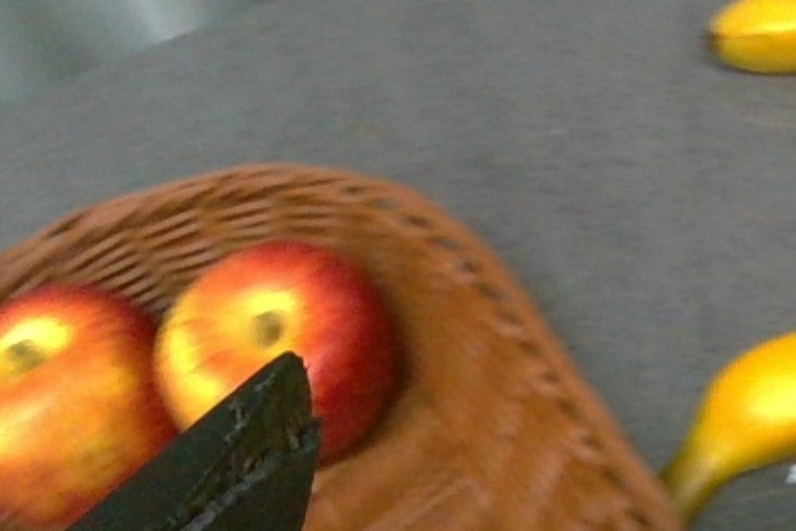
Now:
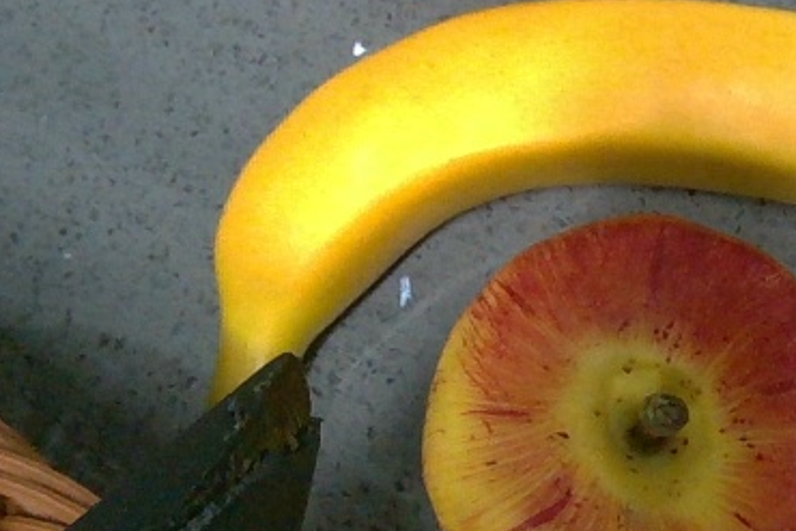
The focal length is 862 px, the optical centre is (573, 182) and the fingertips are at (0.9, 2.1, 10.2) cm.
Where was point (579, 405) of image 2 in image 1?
out of view
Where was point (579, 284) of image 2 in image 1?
out of view
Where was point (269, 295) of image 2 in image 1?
[731, 435]
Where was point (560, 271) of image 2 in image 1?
out of view
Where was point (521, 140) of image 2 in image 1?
out of view
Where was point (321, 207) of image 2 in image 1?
[793, 399]
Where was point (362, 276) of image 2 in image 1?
[784, 452]
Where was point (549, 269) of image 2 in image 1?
out of view
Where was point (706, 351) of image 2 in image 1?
out of view
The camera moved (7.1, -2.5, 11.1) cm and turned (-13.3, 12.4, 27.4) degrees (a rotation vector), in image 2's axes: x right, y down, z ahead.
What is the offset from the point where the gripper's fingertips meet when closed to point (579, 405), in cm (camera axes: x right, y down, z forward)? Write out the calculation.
In image 1: out of view, so can't triangulate
Depth by eye ≈ 12.2 cm
Right of the camera = (x - centre x) · depth / focal length = (579 - 573) · 12.2 / 862 = 0.1 cm
Down from the camera = (y - centre y) · depth / focal length = (405 - 182) · 12.2 / 862 = 3.2 cm
From the fingertips = (right, down, depth) - fingertips = (0.1, 3.2, 12.2) - (0.9, 2.1, 10.2) = (-0.8, 1.1, 2.0) cm
If I closed now, would that point be between the fingertips? no
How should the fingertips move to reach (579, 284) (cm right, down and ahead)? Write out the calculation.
In image 1: out of view, so can't triangulate
Depth by eye ≈ 12.7 cm
Right of the camera = (x - centre x) · depth / focal length = (579 - 573) · 12.7 / 862 = 0.1 cm
Down from the camera = (y - centre y) · depth / focal length = (284 - 182) · 12.7 / 862 = 1.5 cm
From the fingertips = (right, down, depth) - fingertips = (0.1, 1.5, 12.7) - (0.9, 2.1, 10.2) = (-0.8, -0.6, 2.5) cm
If I closed now, would that point be between the fingertips? no
